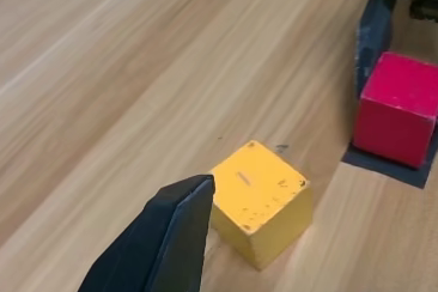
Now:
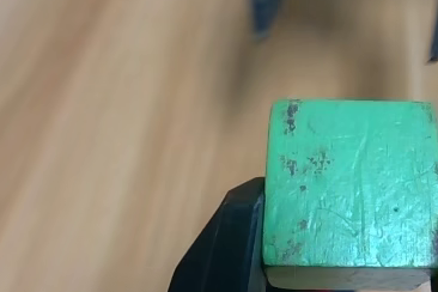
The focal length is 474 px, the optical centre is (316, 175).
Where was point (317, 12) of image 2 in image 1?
out of view
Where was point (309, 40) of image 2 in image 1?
out of view
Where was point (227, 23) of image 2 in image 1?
out of view
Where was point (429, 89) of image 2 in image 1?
out of view
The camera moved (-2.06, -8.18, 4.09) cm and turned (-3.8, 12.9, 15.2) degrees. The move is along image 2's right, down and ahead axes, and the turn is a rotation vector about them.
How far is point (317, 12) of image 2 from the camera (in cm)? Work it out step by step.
In image 1: out of view, so can't triangulate
Estimated depth ≈ 34.1 cm
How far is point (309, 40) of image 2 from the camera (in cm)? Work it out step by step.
In image 1: out of view, so can't triangulate
Estimated depth ≈ 32.5 cm
